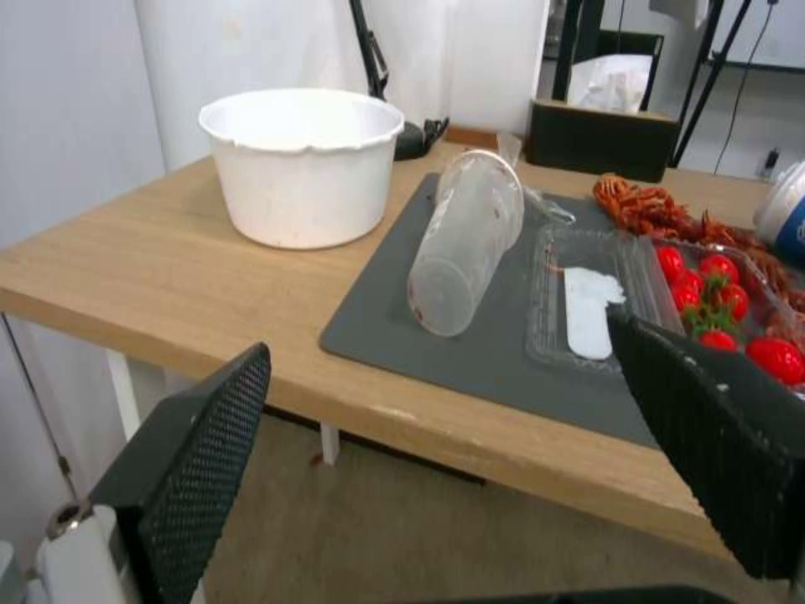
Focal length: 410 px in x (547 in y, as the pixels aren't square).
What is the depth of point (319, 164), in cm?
38.6
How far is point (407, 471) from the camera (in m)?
1.22
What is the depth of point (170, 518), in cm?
7.3
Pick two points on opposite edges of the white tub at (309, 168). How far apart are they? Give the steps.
Physical size ≈ 17.9 cm
Edge pixels: (217, 168), (391, 168)
Apparent size = 391 − 217 = 174 px
